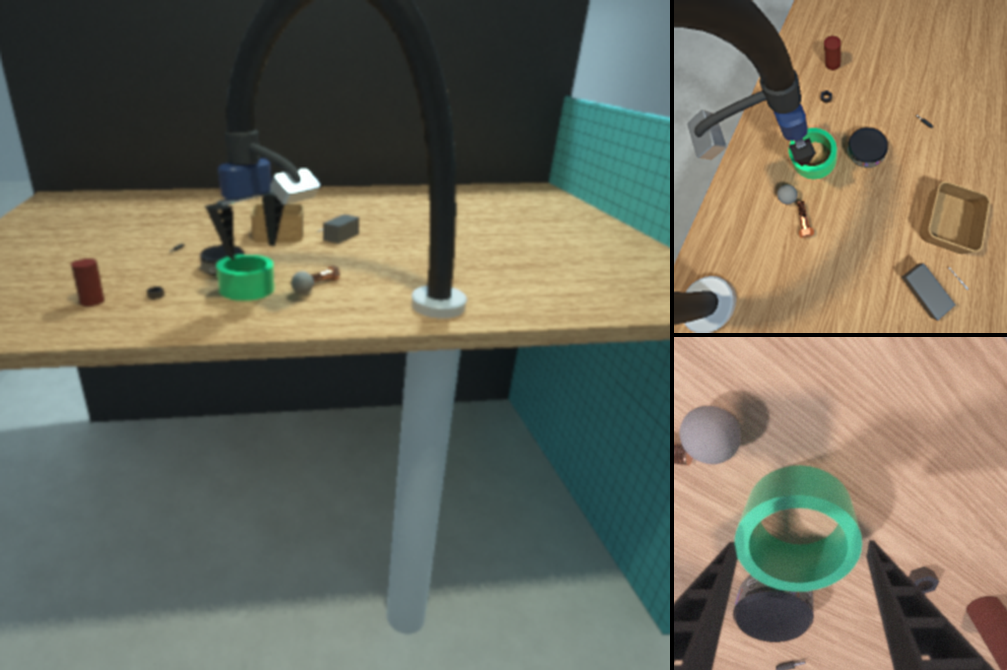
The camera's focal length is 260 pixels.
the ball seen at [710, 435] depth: 149 mm
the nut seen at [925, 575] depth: 282 mm
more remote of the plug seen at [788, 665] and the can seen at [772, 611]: The plug
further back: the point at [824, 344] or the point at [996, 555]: The point at [996, 555]
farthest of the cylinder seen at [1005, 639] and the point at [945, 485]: The cylinder seen at [1005, 639]
